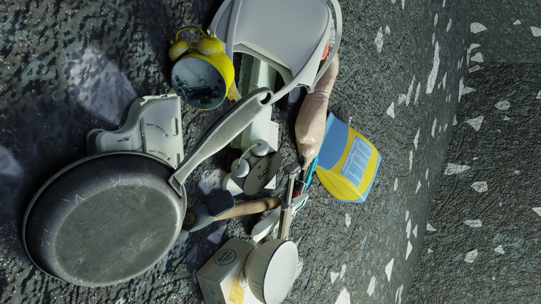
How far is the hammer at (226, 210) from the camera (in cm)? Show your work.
Edges: (177, 237), (280, 199)
Physical size across the line of sight ≈ 19.5 cm
Size in pixels = √((280 − 177)² + (237 − 199)²) = 110 px
Focal length ≈ 390 px
Distance from the camera = focal length × physical size ÷ size in pixels = 390 × 19.5 ÷ 110 = 69.1 cm
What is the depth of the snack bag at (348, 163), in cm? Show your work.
Edges: (356, 130), (338, 199)
Physical size across the line of sight ≈ 18.9 cm
Size in pixels = √((356 − 338)² + (199 − 130)²) = 71 px
Distance from the camera = focal length × physical size ÷ size in pixels = 390 × 18.9 ÷ 71 = 103.8 cm
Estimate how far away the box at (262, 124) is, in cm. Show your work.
Edges: (256, 57), (245, 149)
Physical size across the line of sight ≈ 16.9 cm
Size in pixels = √((256 − 245)² + (149 − 57)²) = 93 px
Distance from the camera = focal length × physical size ÷ size in pixels = 390 × 16.9 ÷ 93 = 70.9 cm
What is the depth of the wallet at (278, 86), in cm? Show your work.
Edges: (278, 72), (281, 111)
Physical size across the line of sight ≈ 7.5 cm
Size in pixels = √((281 − 278)² + (111 − 72)²) = 39 px
Distance from the camera = focal length × physical size ÷ size in pixels = 390 × 7.5 ÷ 39 = 75.0 cm
